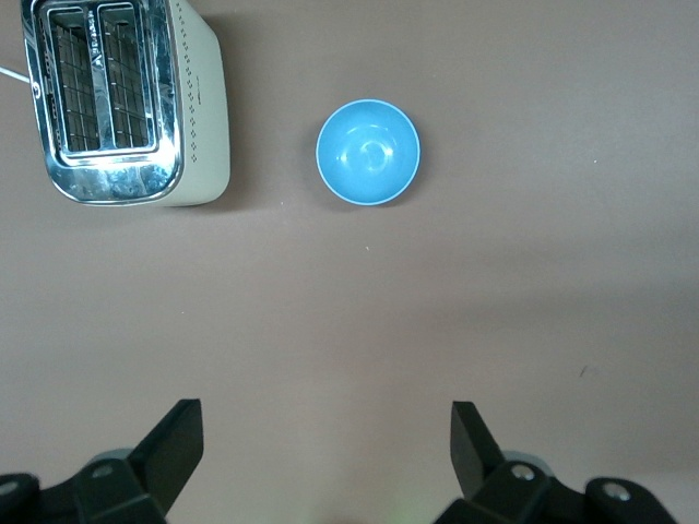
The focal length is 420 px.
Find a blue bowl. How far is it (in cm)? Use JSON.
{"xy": [367, 150], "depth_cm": 57.8}
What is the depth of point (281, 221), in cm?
61.0
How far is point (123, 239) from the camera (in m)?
0.622
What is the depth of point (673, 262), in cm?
59.3
